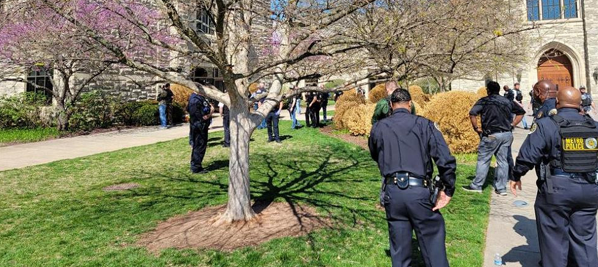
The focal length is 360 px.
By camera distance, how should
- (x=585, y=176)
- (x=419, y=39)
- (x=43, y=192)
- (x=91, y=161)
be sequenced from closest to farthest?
1. (x=585, y=176)
2. (x=419, y=39)
3. (x=43, y=192)
4. (x=91, y=161)

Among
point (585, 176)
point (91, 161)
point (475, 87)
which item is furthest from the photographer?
point (475, 87)

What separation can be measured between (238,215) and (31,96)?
13912 mm

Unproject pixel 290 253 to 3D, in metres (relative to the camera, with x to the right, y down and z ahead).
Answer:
(-0.08, 1.17, 3.53)

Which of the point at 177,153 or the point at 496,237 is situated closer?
the point at 496,237

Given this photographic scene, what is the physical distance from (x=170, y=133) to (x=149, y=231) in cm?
915

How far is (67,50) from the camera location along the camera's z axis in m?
4.78

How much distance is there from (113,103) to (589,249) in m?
15.4

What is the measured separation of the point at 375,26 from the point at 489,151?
260 centimetres

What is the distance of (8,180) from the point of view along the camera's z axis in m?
6.67

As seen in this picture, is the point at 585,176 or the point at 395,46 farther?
the point at 395,46

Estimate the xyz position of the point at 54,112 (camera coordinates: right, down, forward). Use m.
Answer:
(-9.07, -0.76, 13.56)

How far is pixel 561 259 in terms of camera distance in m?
2.79

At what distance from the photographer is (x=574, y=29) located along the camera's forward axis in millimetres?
30069

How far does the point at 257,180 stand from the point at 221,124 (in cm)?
978

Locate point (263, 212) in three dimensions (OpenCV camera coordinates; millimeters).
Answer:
(-480, 1063, 4878)

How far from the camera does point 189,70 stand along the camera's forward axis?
5.26 m

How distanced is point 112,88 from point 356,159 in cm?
1325

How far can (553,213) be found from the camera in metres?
2.80

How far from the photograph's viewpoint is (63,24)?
152 inches

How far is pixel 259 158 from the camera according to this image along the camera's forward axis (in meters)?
8.56

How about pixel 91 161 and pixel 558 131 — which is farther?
pixel 91 161

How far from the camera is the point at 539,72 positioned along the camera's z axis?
3202 cm
